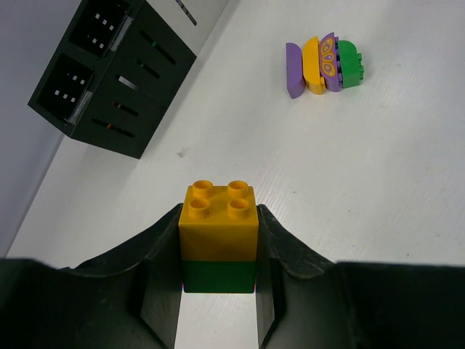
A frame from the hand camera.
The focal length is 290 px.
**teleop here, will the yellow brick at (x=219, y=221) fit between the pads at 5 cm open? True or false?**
true

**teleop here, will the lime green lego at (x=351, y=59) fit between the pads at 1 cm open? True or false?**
false

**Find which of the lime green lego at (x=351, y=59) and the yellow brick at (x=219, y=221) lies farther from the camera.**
the lime green lego

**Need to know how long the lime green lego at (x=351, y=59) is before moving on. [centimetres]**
5.1 cm

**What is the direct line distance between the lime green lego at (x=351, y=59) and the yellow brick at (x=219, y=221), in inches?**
11.8 in

